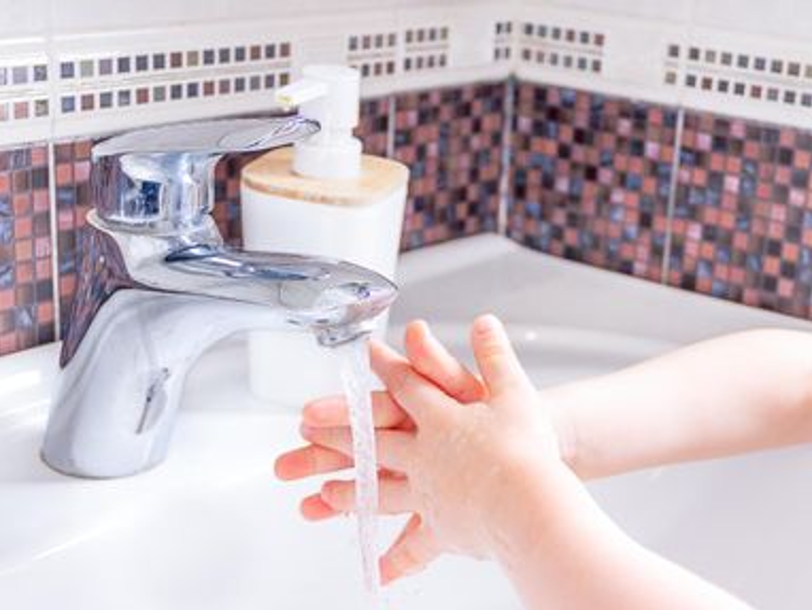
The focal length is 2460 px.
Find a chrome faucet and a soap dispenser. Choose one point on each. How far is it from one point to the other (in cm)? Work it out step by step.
Chrome faucet: pixel (175, 292), depth ≈ 103.9 cm
Soap dispenser: pixel (319, 222), depth ≈ 112.8 cm
Offset in the image plane ≈ 6.7 cm
Depth offset = 112.8 - 103.9 = 8.9 cm
Total distance = √(offset in the image plane² + depth offset²) = √(6.7² + 8.9²) = 11.1 cm
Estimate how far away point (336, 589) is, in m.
1.152
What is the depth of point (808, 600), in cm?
115.5
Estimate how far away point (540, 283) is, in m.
1.363
